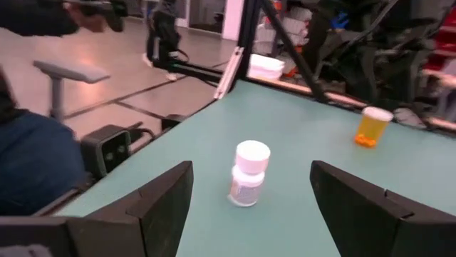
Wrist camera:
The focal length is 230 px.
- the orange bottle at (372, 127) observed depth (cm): 41.0
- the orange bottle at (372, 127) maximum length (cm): 7.5
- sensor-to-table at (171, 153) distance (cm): 31.7
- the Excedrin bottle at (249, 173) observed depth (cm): 23.6
